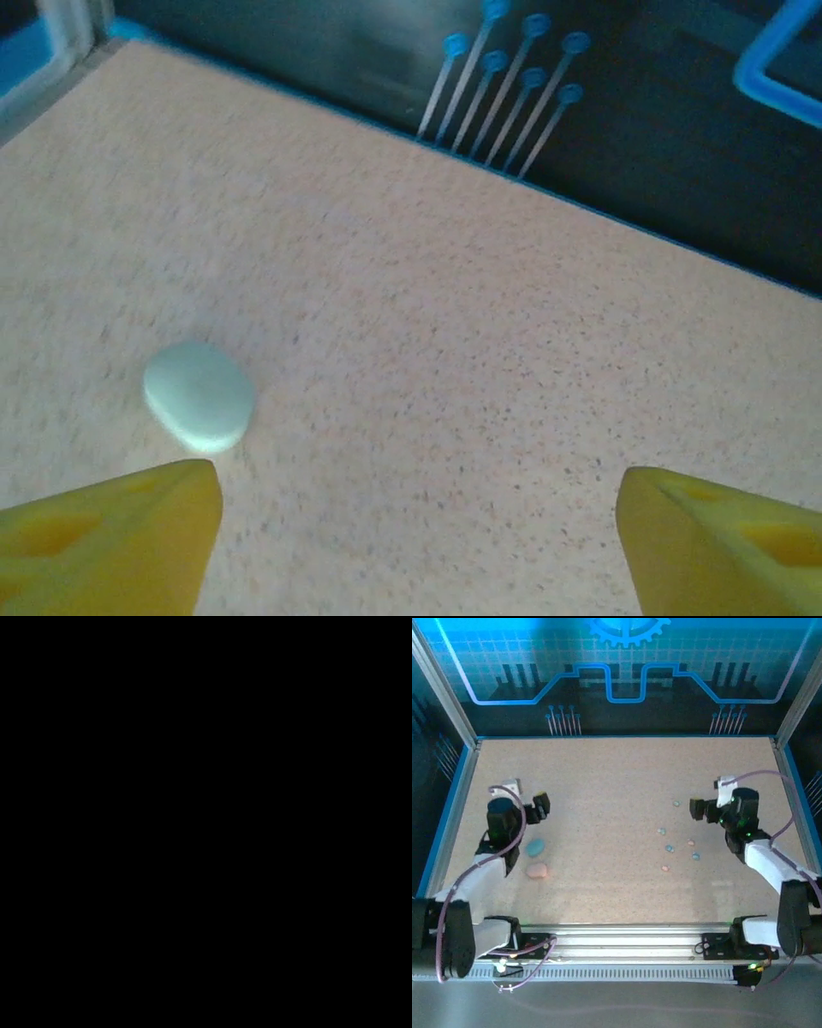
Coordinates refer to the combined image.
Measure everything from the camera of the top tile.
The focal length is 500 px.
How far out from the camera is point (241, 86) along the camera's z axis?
0.441 meters

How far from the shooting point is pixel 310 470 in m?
0.265

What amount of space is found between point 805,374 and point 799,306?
0.099 m

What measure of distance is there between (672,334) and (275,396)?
13.07 inches

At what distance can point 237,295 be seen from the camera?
1.033 feet

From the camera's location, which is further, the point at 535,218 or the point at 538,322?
the point at 535,218

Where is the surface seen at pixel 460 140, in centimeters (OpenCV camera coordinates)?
(4.9, -16.5, 49.4)

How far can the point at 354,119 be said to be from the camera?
47.8cm

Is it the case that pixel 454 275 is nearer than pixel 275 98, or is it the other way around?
pixel 454 275

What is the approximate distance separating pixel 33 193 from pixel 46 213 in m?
0.020

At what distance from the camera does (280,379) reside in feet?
0.955

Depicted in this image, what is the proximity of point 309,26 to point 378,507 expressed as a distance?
39.9 centimetres

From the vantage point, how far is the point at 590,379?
36.5 centimetres

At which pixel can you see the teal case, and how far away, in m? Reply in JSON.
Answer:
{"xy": [196, 397], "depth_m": 0.243}

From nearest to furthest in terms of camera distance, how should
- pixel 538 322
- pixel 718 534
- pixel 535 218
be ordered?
pixel 718 534 < pixel 538 322 < pixel 535 218

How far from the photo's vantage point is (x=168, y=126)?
385 mm

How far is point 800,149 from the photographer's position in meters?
0.454

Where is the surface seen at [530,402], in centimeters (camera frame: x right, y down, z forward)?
(8.1, 6.4, 33.6)
